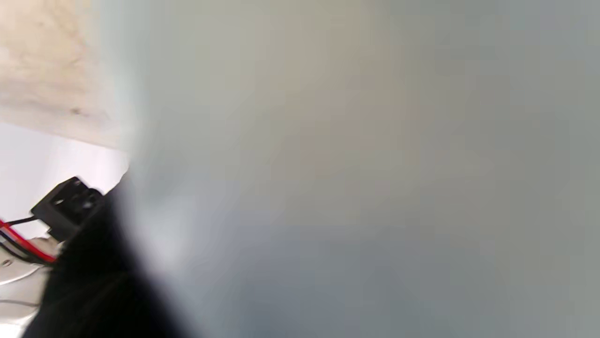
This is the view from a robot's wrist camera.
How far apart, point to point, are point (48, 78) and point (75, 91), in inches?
about 1.2 inches
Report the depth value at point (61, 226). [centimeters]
about 18.8 centimeters
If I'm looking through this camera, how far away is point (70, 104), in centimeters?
about 33.1 centimeters
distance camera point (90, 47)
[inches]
about 6.6 inches
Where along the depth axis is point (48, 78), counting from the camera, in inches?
about 9.5 inches
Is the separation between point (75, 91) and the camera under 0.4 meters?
yes
